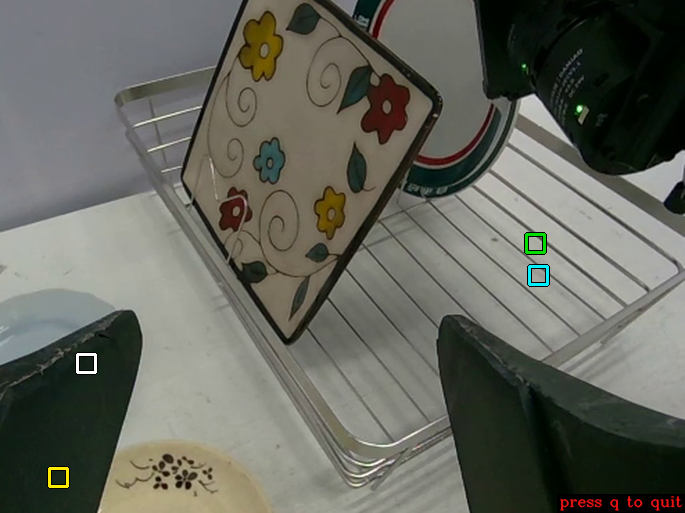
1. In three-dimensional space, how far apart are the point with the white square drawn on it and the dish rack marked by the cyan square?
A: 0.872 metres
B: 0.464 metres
B
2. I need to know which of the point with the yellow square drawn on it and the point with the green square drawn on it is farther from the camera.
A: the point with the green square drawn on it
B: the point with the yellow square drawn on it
A
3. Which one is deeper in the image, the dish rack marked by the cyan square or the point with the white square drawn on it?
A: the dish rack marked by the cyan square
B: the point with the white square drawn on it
A
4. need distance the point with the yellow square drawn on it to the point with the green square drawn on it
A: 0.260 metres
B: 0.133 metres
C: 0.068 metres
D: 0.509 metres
D
